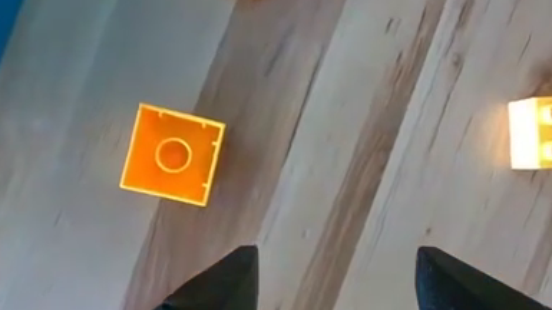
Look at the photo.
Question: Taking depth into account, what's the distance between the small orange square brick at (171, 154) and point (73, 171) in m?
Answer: 0.047m

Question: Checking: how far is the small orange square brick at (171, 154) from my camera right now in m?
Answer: 0.179m

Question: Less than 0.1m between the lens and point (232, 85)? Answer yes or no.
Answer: No

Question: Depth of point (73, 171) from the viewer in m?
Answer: 0.195m

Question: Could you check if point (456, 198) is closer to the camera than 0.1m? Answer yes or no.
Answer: No

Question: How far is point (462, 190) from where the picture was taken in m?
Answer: 0.216m

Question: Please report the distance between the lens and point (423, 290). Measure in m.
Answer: 0.097m

